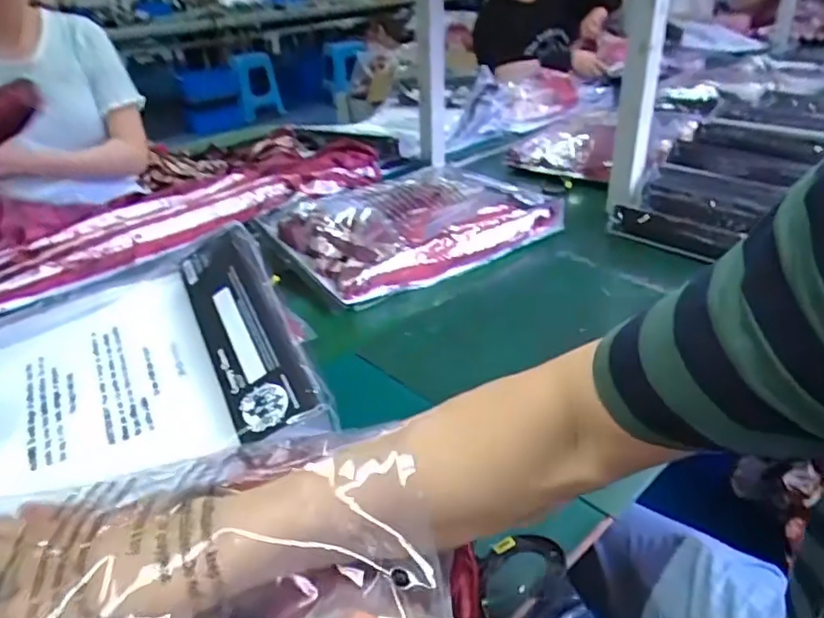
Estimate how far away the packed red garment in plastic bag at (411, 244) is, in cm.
99.9
